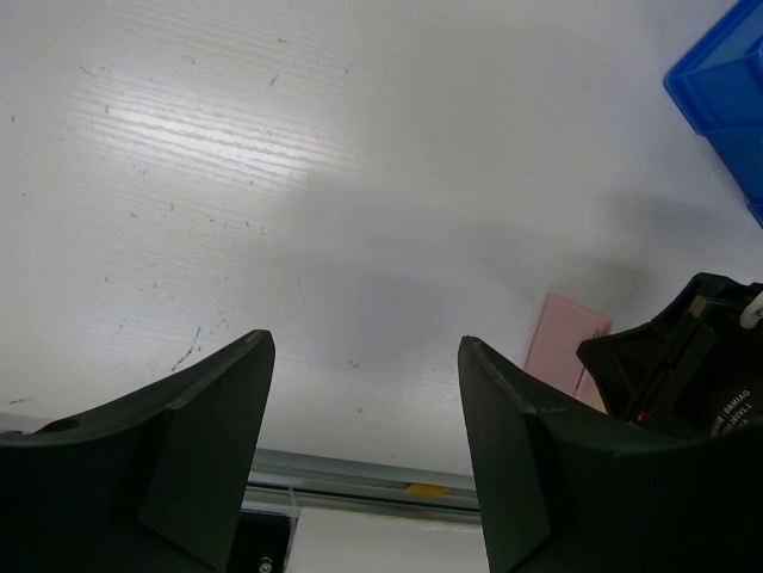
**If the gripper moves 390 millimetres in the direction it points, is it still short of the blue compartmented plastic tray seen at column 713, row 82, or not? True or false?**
false

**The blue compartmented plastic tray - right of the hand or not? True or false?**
true

